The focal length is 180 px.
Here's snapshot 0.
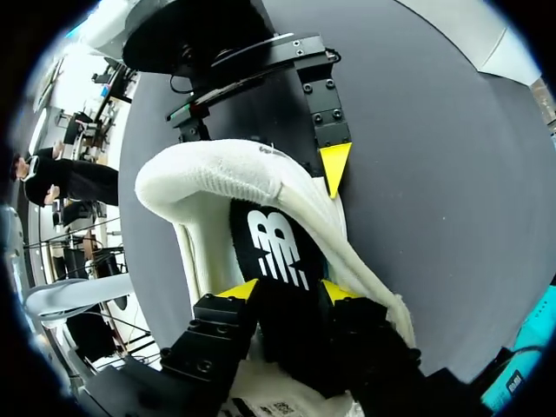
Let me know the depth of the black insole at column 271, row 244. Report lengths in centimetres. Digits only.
11.3
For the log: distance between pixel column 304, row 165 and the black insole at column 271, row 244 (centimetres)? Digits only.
7.1
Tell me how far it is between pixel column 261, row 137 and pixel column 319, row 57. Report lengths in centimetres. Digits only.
9.5
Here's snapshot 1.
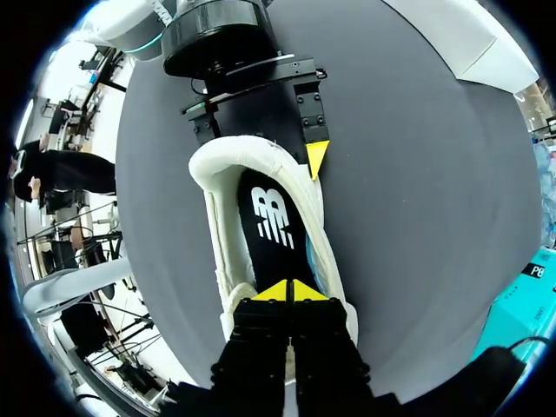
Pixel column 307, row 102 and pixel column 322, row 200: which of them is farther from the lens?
pixel column 322, row 200
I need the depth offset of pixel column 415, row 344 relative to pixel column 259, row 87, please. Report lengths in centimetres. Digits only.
4.7
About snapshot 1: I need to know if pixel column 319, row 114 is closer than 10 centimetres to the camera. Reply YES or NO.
NO
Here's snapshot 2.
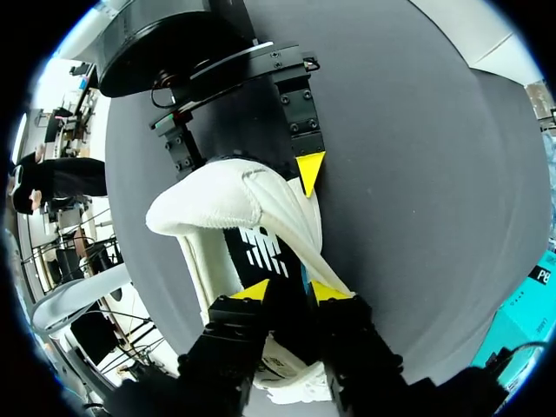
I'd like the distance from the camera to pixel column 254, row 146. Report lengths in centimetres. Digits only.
16.4
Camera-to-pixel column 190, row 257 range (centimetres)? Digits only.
10.0
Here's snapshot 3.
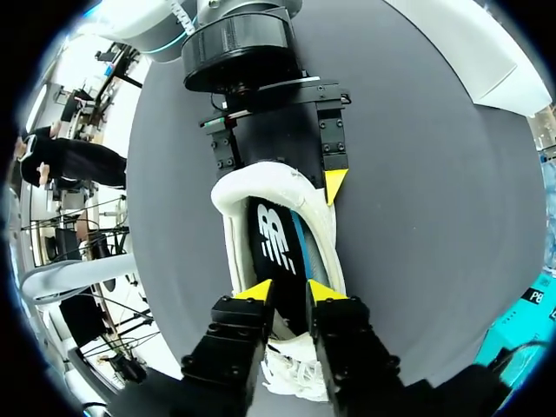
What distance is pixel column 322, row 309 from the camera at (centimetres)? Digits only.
8.1
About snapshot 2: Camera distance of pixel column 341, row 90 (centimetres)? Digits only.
13.9
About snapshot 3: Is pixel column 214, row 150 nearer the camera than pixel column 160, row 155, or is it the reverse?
pixel column 214, row 150
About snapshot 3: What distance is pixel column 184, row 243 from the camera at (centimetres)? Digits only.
23.5
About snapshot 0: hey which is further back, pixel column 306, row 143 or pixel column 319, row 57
pixel column 306, row 143
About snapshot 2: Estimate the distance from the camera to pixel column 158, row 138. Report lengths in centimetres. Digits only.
18.7
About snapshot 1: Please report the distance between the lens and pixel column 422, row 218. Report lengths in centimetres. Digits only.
16.8
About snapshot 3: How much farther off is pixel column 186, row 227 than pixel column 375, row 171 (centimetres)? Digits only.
5.4
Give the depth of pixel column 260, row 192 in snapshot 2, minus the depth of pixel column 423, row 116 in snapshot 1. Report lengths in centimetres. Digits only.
-7.5
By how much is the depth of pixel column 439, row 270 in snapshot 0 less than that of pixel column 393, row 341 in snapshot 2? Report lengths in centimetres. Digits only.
5.2
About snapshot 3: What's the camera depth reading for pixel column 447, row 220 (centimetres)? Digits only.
15.8
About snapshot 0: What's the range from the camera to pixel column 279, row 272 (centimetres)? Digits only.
11.4
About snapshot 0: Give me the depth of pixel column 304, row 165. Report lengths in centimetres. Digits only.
14.6
